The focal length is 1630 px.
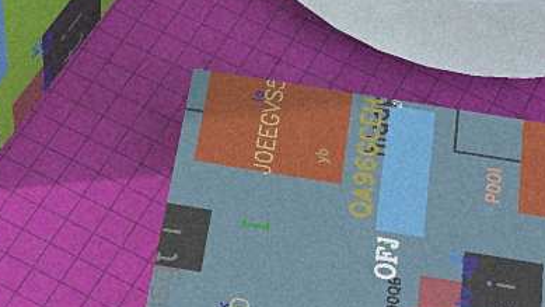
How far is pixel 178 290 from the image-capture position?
18.84 inches

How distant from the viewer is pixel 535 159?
1.686 feet

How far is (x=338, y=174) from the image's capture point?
50.5 centimetres

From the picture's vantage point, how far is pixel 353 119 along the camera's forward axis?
516 mm

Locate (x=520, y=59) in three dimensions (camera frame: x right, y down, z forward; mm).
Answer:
(83, -32, 556)

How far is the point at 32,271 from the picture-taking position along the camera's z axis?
51.3cm

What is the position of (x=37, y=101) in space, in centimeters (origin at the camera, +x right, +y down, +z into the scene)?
(-7.9, -1.7, 54.7)

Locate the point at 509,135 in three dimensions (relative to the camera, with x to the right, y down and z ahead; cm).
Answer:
(7.4, -0.6, 51.8)

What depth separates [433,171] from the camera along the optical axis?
20.01 inches

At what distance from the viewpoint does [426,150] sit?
0.512 metres

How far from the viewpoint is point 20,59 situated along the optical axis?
0.515 m

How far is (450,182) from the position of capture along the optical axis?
507 mm
